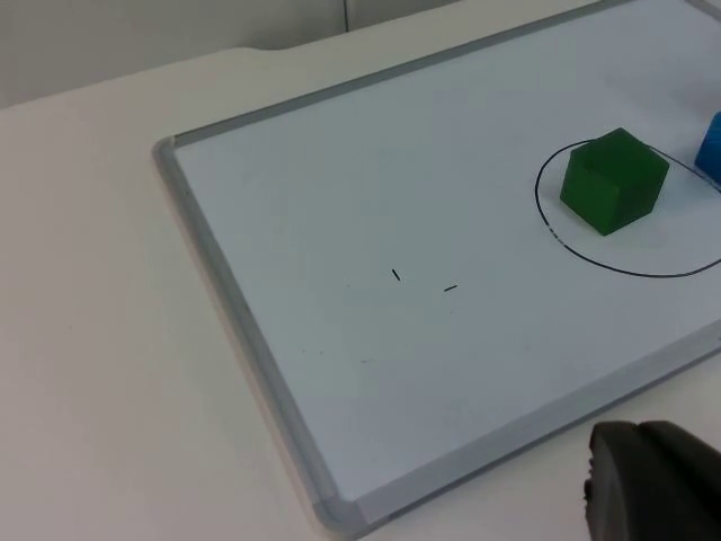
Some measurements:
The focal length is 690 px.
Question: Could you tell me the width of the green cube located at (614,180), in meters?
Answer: 0.078m

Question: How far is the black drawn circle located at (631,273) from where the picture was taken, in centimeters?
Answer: 49.7cm

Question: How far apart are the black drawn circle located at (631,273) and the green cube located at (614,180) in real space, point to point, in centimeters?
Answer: 6.7cm

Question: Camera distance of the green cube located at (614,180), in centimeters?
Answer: 48.4cm

